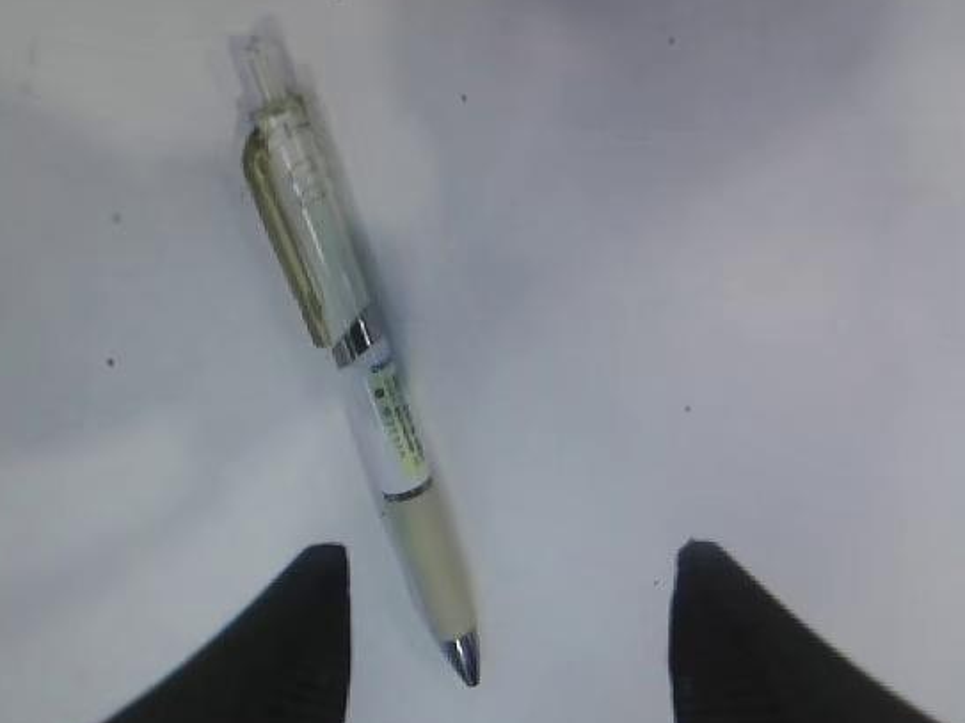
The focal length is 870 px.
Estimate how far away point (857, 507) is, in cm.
21.5
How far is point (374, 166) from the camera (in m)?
0.177
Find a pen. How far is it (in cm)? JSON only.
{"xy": [285, 164], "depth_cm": 16.6}
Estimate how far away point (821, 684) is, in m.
0.082
